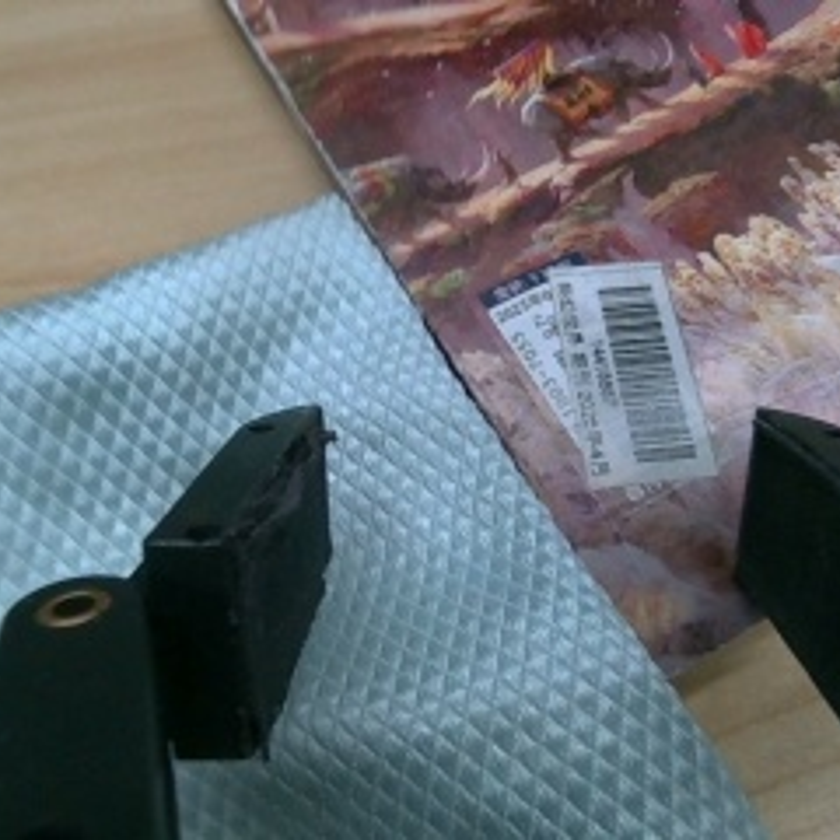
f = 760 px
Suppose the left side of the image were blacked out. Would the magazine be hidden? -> no
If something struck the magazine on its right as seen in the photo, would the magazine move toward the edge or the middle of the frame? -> the middle
